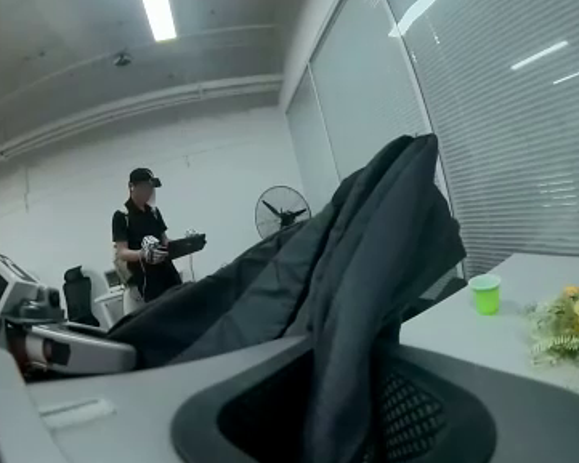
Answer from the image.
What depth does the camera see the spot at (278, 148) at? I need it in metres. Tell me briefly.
Depth: 3.03 m.
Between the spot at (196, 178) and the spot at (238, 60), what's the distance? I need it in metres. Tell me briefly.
The distance is about 1.52 m.
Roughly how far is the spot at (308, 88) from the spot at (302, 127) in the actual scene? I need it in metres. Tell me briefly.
~0.48 m
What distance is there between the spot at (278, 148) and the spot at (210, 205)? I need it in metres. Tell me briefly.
My estimate is 1.10 m.
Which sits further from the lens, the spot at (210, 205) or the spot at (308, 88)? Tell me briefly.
It's the spot at (210, 205).
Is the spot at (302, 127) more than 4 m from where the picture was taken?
No
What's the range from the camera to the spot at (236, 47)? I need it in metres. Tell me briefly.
Looks like 2.45 m.
